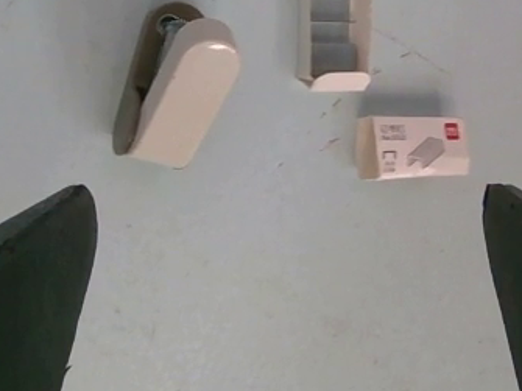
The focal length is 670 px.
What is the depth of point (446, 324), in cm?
36.9
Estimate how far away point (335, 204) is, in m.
0.33
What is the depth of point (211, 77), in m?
0.23
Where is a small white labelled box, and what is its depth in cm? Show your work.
Position in the image: (409, 147)
Endpoints: (412, 117), (412, 178)
Size in the image = 178 - 117 = 61 px
Physical size ≈ 2.9 cm
Depth = focal length × physical size / size in the image = 670 × 2.9 / 61 = 31.9 cm
